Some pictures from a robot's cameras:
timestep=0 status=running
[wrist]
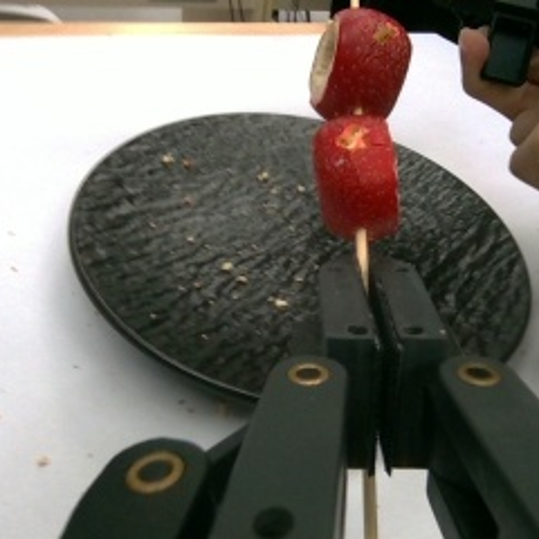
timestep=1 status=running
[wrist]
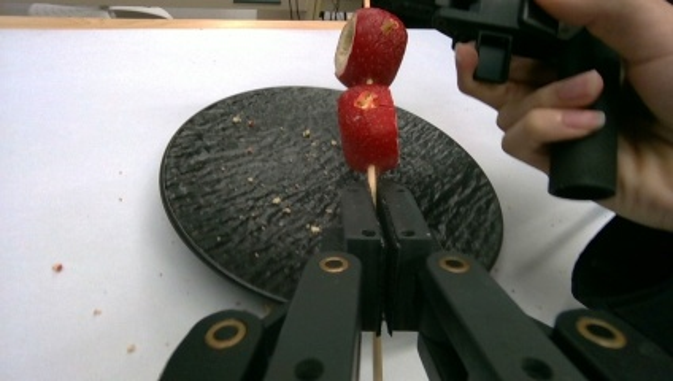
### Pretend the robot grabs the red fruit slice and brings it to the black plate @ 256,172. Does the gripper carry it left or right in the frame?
left

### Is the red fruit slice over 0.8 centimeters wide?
Yes.

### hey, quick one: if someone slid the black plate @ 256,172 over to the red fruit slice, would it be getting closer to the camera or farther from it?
closer

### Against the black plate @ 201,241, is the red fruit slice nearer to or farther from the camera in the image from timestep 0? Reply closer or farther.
closer

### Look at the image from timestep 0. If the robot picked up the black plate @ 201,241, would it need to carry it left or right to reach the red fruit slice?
right

